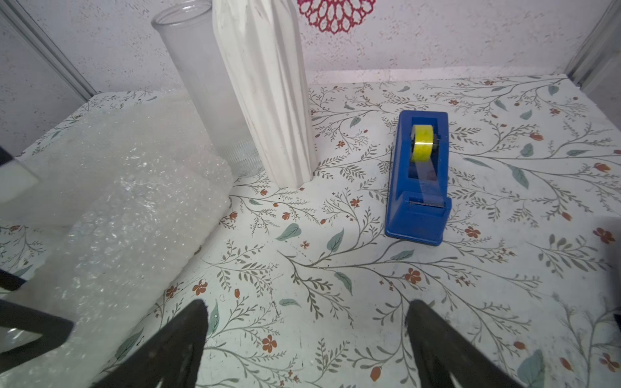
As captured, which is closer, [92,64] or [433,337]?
[433,337]

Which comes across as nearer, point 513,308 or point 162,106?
point 513,308

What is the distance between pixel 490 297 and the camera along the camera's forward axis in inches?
8.42

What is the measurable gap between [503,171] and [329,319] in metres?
0.296

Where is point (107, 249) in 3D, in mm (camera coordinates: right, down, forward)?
(-179, 49, 193)

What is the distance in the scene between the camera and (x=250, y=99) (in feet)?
0.725

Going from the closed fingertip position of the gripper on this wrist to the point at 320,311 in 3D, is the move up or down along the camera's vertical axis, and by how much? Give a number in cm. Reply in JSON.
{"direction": "down", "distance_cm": 6.8}

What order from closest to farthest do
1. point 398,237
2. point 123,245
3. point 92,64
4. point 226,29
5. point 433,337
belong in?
point 433,337
point 226,29
point 123,245
point 398,237
point 92,64

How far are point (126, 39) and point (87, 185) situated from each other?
0.359 metres

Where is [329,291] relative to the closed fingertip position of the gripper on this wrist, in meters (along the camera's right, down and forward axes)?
(0.023, 0.053, 0.142)

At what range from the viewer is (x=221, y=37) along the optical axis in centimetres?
18.5

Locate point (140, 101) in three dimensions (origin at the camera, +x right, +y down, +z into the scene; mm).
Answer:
(-433, -216, 561)

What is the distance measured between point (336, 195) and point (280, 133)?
0.116 metres

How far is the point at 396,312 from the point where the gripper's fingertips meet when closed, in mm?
164

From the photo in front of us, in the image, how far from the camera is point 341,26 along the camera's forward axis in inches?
17.43

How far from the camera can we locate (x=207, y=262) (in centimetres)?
27.6

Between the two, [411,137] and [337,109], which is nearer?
[411,137]

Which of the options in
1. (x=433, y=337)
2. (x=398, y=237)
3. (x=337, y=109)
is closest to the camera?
(x=433, y=337)

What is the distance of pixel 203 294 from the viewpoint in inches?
9.99

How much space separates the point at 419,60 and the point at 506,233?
0.375 metres

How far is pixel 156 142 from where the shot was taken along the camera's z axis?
0.445 m

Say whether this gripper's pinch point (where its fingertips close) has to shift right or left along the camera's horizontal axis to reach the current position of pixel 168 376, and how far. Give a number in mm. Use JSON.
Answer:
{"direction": "left", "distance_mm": 49}

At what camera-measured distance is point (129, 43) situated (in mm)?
532

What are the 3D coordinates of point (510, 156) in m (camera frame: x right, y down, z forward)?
(0.289, -0.046, 0.309)

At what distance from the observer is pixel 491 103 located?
14.88 inches

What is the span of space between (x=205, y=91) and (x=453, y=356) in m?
0.300

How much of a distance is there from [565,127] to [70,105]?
3.695 ft
